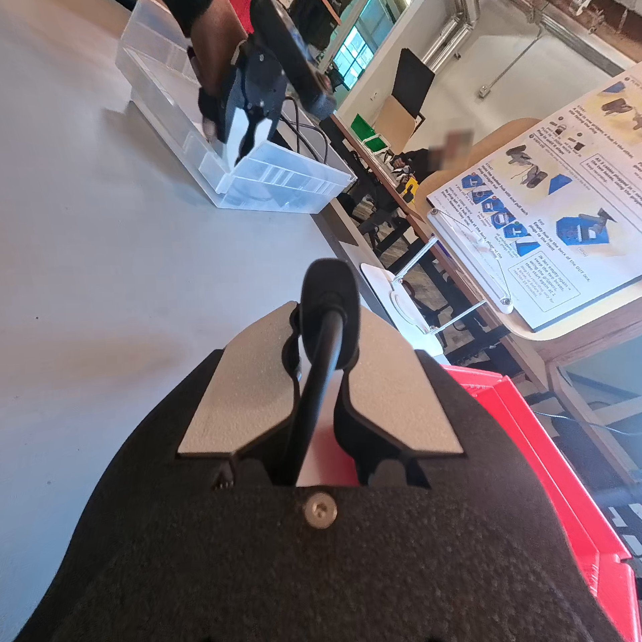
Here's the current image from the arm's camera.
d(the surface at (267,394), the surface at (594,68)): 547.1 cm
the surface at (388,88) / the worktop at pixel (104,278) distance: 596.6 cm
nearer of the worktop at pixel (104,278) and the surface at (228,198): the worktop at pixel (104,278)
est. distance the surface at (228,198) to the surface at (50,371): 26.0 cm
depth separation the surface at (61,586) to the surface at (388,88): 449.4 cm
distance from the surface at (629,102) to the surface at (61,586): 74.3 cm
